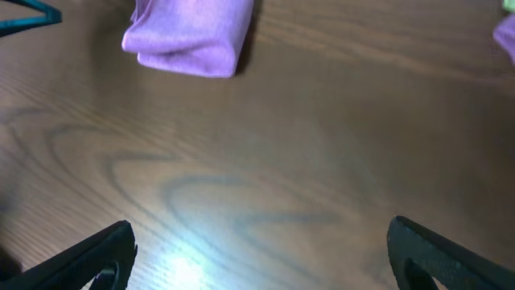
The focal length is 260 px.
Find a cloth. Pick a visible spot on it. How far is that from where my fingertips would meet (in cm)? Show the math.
Where the fingertips would meet: pixel (254, 239), depth: about 9.5 cm
Cloth: pixel (185, 35), depth: about 30.7 cm
Ahead = object depth - fingertip depth = 30.7 - 9.5 = 21.2 cm
Right of the fingertips: about -8.2 cm
Down from the fingertips: about -16.2 cm
Total distance = sqrt(ahead^2 + right^2 + down^2) = sqrt(21.2^2 + (-8.2)^2 + (-16.2)^2) = 27.9 cm
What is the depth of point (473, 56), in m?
0.282
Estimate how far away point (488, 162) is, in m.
0.251
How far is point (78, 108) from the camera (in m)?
0.371
